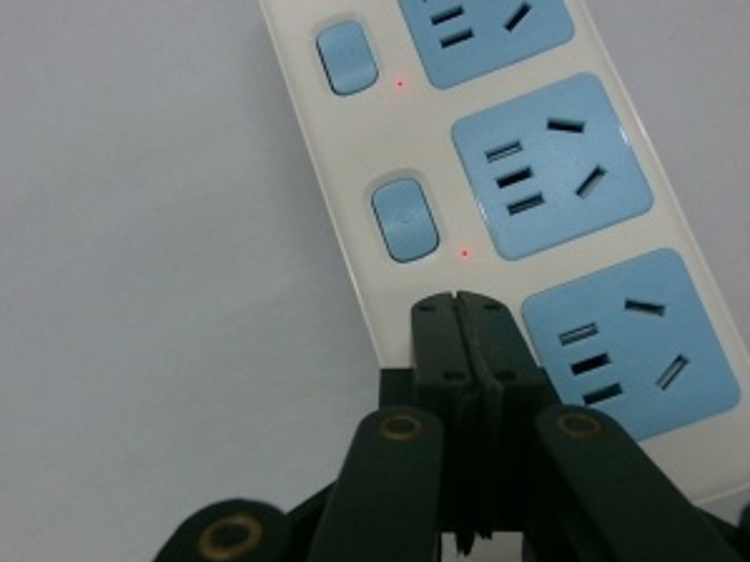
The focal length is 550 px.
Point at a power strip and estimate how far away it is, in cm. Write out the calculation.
Pixel: (497, 194)
Opposite edges: (363, 307), (659, 172)
Size in the image = √((659 − 363)² + (307 − 172)²) = 325 px
True size ≈ 6.9 cm
Distance = focal length × true size / size in the image = 550 × 6.9 / 325 = 11.7 cm
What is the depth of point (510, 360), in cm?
7.9
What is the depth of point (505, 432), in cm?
7.6
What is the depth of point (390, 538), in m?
0.05
